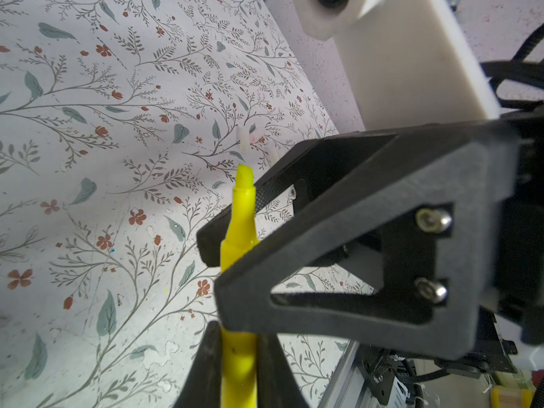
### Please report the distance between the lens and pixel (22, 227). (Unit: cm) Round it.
15 centimeters.

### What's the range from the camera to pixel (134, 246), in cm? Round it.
20 centimeters.

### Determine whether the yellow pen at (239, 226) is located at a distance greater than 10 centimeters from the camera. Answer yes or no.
No.

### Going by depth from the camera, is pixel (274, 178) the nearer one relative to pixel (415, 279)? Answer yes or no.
No.

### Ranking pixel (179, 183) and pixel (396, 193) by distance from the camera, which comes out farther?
Pixel (179, 183).

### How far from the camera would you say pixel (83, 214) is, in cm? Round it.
18 centimeters.

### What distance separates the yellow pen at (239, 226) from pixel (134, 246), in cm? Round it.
18 centimeters.

